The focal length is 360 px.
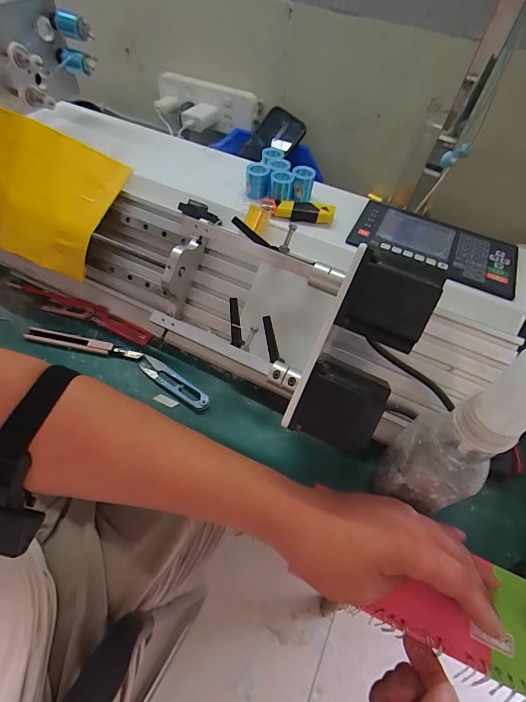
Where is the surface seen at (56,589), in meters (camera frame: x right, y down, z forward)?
(-0.227, 0.262, 0.392)

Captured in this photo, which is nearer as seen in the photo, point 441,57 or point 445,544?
point 445,544

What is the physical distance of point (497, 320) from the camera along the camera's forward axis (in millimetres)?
330

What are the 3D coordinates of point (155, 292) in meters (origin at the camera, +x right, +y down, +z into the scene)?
(-0.122, -0.066, 0.404)

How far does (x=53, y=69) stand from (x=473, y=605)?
0.716 m

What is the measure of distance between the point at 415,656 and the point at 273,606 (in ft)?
2.274

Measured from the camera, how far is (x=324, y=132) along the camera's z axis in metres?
0.615

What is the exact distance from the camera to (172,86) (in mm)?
691

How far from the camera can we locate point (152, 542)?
436 mm

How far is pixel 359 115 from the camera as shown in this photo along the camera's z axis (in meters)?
0.571

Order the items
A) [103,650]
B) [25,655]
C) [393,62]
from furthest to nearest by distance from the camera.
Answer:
1. [393,62]
2. [103,650]
3. [25,655]

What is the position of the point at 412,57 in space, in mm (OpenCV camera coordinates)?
(210, -413, 502)

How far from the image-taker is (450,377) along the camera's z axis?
0.336 m

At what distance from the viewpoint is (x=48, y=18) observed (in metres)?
0.428

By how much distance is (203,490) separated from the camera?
26.3 cm

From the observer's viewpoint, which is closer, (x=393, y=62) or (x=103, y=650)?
(x=103, y=650)

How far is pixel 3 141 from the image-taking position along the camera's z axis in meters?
0.415

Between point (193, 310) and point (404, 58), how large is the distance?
0.469 m

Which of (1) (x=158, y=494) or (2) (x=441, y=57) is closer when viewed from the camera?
(1) (x=158, y=494)

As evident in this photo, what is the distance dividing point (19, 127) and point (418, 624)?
0.640 metres

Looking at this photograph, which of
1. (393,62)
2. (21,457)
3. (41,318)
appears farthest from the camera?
(393,62)

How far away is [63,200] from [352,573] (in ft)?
1.481

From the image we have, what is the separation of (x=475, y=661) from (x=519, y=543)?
0.115 meters
